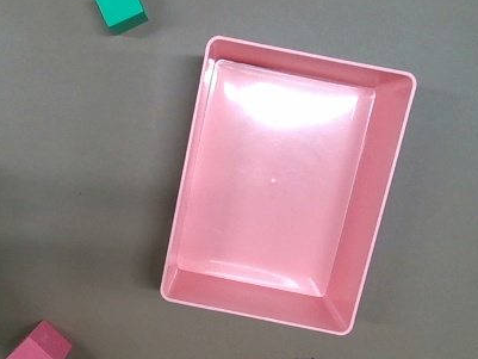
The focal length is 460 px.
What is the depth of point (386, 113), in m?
0.570
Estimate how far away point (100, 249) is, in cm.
67.1
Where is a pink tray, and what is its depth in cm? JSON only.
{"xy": [296, 137], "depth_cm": 62.7}
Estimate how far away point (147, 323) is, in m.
0.685
